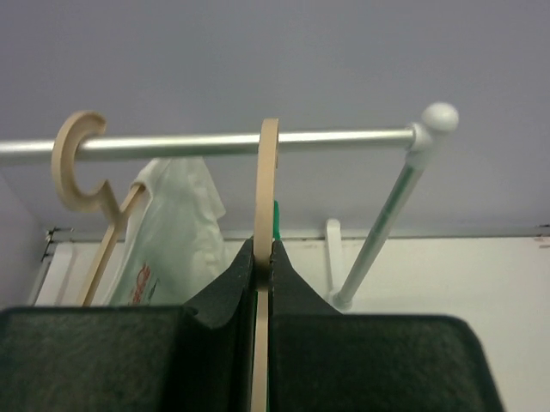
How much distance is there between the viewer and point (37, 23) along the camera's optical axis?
0.38 m

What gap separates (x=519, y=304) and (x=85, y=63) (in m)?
0.86

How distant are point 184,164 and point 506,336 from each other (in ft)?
2.16

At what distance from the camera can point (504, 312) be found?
65.8cm

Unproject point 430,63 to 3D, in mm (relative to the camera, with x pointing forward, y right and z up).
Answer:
(462, 209, 202)

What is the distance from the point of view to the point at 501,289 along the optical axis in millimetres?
690

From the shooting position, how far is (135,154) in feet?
0.85

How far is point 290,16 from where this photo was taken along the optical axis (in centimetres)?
39.5

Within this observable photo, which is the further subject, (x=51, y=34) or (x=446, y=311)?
(x=446, y=311)

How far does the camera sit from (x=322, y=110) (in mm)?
505

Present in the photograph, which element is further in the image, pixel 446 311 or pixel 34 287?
pixel 446 311

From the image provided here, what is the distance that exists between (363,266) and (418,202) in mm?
298

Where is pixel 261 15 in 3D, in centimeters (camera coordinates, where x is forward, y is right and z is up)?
(39.1, -2.2, 22.7)

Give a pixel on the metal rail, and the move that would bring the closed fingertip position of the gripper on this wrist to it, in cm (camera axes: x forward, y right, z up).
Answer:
(343, 140), offset (13.7, 6.2, 8.3)

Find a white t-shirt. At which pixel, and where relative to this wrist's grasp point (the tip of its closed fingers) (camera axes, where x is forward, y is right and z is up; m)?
(168, 223), offset (0.290, -0.139, 0.005)

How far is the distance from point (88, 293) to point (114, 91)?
29.4cm

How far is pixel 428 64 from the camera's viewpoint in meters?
0.46

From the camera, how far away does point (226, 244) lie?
687mm

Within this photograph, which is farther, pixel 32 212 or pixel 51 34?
pixel 32 212
